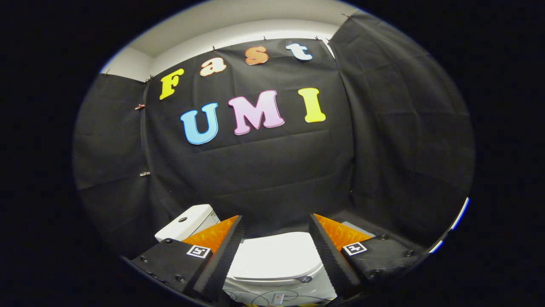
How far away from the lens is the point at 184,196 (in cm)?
97.1

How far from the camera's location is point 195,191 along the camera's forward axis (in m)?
0.968

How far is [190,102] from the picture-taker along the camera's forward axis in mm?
953

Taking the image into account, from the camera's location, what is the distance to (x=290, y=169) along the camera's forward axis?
38.40 inches

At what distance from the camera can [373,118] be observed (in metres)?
0.793

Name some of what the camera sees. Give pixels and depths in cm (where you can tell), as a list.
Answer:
- thin cable (294,291)
- white tank (187,224): 40.1 cm
- pale ceiling (233,13)

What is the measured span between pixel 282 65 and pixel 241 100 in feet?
1.779

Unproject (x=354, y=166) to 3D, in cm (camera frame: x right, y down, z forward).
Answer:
(64.0, 6.5, 102.4)

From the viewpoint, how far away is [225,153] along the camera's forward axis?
0.945 m

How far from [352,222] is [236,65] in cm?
194.3

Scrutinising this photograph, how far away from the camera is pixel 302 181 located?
998 mm

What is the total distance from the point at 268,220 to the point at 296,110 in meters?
0.991

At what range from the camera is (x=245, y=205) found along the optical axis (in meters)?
0.993

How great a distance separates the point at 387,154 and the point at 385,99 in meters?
0.442

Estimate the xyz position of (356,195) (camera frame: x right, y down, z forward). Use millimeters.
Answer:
(677, 354, 1017)
